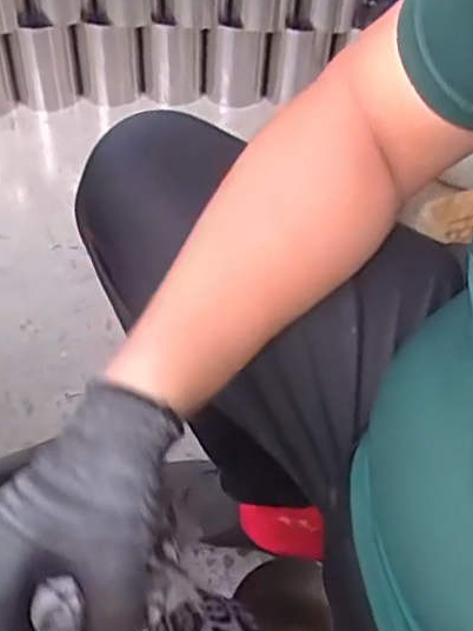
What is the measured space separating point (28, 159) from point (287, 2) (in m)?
0.540

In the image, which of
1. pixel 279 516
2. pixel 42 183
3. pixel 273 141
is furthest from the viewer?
pixel 42 183

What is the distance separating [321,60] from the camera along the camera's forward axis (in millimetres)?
1448

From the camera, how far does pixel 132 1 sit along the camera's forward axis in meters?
1.353

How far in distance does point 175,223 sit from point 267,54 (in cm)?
92.2

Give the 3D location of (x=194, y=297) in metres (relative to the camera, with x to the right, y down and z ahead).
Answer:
(-0.023, -0.010, 0.410)

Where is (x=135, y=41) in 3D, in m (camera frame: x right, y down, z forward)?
(-0.186, -0.505, 1.394)

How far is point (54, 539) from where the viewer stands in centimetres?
35.6

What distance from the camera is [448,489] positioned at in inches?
13.19

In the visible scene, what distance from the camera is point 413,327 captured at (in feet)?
1.693

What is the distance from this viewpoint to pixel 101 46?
1420mm

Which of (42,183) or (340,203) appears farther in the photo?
(42,183)

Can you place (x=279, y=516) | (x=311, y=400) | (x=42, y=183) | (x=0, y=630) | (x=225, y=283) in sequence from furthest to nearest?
(x=42, y=183)
(x=279, y=516)
(x=311, y=400)
(x=225, y=283)
(x=0, y=630)

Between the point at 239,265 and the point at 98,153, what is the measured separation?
0.187 meters

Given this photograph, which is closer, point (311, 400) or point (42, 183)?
point (311, 400)

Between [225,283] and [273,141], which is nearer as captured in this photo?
[225,283]

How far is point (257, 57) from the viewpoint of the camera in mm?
1410

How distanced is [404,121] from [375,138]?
18mm

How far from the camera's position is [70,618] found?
1.165 feet

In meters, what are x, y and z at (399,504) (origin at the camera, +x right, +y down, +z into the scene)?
(0.084, 0.097, 0.373)

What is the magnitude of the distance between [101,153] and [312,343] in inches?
8.13

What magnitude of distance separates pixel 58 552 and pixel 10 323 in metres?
0.751

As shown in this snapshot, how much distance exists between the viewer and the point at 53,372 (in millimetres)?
1008
